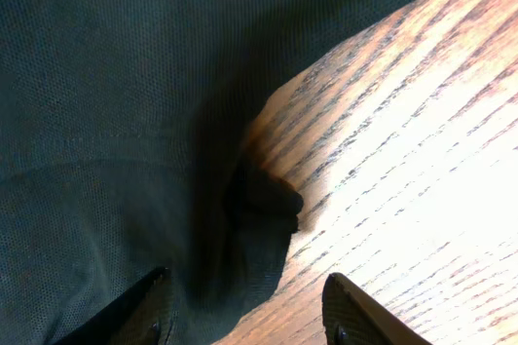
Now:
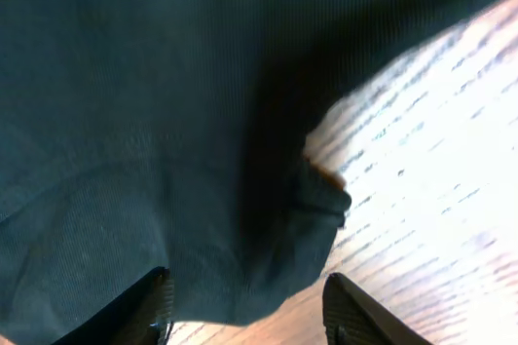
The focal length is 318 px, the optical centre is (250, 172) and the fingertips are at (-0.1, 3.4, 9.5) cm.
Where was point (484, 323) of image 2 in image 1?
[447, 332]
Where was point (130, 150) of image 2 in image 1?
[59, 153]
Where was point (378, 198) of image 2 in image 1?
[331, 201]
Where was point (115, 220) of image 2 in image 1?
[43, 235]
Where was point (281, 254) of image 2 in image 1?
[230, 266]
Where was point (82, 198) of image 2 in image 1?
[2, 211]
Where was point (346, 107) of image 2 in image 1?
[292, 104]
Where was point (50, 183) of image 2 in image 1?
out of view
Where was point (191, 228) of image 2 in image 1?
[133, 243]
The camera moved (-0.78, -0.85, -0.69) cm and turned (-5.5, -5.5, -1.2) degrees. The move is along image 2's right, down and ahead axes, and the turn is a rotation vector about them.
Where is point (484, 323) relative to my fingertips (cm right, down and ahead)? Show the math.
Same point in image 1: (447, 332)
Lens distortion: small
Without the rotation = (447, 332) rotated by (5.5, 5.5, 1.2) degrees = (479, 309)
Parallax in y = 309 - 323 = -14 px
Pixels from centre = 309 - 172 = 137 px
Depth = (focal length * move down - pixels from centre * move ahead) / parallax = (318 * (-0.85) - 137 * (-0.69)) / (-14) = (-270.3 - (-94.53)) / (-14) = -175.77 / (-14) = 12.6 cm
Right of the camera ~ 9.4 cm
Down from the camera ~ 6.1 cm
From the fingertips = (right, down, depth) - fingertips = (9.4, 6.1, 12.6) - (-0.1, 3.4, 9.5) = (9.5, 2.7, 3.1) cm
If I closed now, would that point be between the fingertips? no
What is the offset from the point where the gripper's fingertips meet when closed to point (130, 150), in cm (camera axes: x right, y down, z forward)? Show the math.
Same point in image 1: (59, 153)
Lens distortion: small
Without the rotation = (59, 153) rotated by (5.5, 5.5, 1.2) degrees = (97, 120)
Parallax in x = 97 - 130 = -33 px
Pixels from centre = 97 - 250 = -153 px
Depth = (focal length * move right - pixels from centre * move ahead) / parallax = (318 * (-0.78) - (-153) * (-0.69)) / (-33) = (-248.04 - 105.57) / (-33) = -353.61 / (-33) = 10.7 cm
Right of the camera = (x - centre x) * depth / focal length = (130 - 250) * 10.7 / 318 = -4.0 cm
Down from the camera = (y - centre y) * depth / focal length = (150 - 172) * 10.7 / 318 = -0.7 cm
From the fingertips = (right, down, depth) - fingertips = (-4.0, -0.7, 10.7) - (-0.1, 3.4, 9.5) = (-3.9, -4.1, 1.2) cm
If I closed now, would that point be between the fingertips? no
